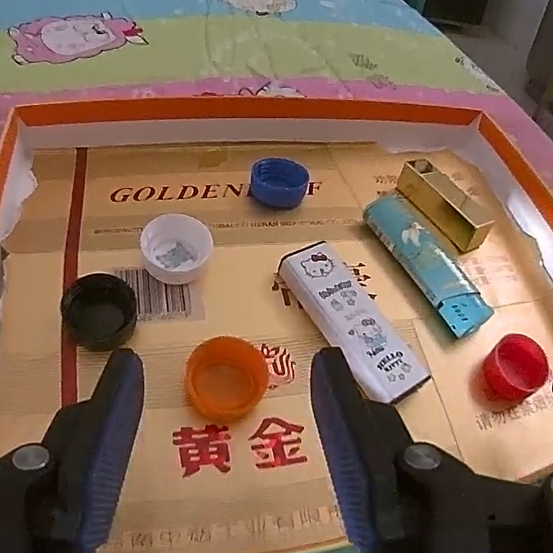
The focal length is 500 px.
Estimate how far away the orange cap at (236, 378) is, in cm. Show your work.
True span: about 3.0 cm
Opposite edges: (185, 378), (267, 378)
Span in the image = 267 - 185 = 82 px
Distance = focal length * true span / span in the image = 500 * 3.0 / 82 = 18.3 cm
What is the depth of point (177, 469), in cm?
16.1
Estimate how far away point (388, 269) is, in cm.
23.3
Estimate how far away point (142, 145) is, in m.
0.281
